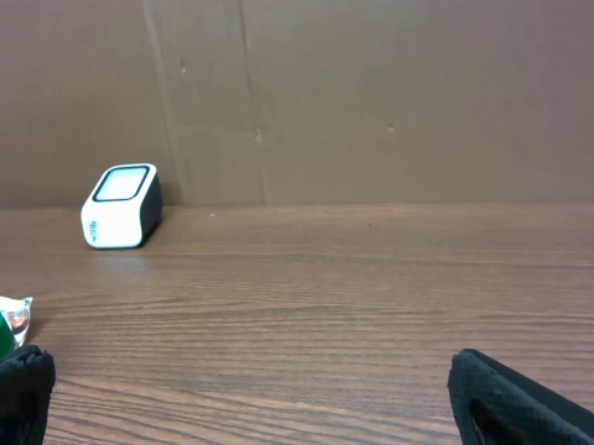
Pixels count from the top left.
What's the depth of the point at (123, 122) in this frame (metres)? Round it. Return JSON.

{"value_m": 0.64}

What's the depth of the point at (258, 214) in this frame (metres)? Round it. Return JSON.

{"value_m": 0.62}

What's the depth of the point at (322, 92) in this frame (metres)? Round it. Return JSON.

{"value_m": 0.57}

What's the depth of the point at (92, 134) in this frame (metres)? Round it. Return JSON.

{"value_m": 0.66}

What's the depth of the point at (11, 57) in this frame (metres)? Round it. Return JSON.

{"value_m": 0.62}

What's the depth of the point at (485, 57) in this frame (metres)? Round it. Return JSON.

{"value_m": 0.52}

